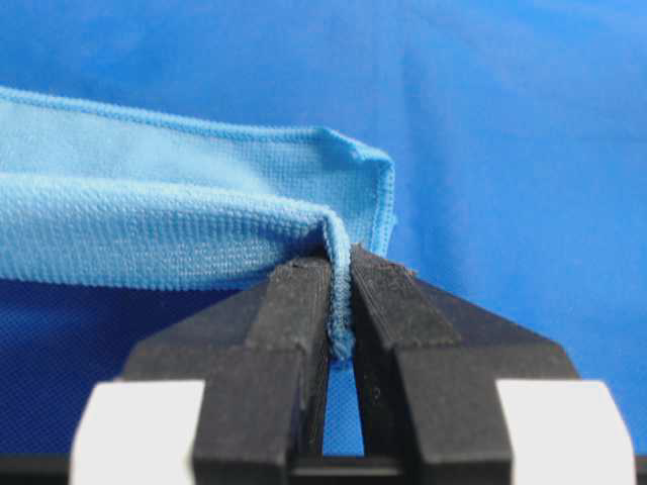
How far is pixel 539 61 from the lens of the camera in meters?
0.294

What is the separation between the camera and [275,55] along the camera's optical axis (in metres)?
0.268

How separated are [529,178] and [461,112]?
0.039 m

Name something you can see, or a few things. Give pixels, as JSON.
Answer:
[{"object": "towel", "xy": [152, 222]}]

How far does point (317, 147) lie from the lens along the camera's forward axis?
0.224 m

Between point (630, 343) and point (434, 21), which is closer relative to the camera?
point (630, 343)

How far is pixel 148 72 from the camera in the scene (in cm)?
25.3

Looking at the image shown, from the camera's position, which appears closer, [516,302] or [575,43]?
[516,302]

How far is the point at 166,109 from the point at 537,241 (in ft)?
0.490

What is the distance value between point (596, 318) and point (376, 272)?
139 mm

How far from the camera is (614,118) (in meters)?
0.283

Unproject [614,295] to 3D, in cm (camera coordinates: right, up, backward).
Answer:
(11.1, -2.1, -23.6)

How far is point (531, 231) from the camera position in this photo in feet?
0.803

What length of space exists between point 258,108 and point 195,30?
4.8 centimetres

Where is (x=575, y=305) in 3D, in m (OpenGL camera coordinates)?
(0.095, -0.024, -0.231)

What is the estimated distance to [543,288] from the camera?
0.233m

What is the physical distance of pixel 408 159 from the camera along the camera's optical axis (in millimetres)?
252
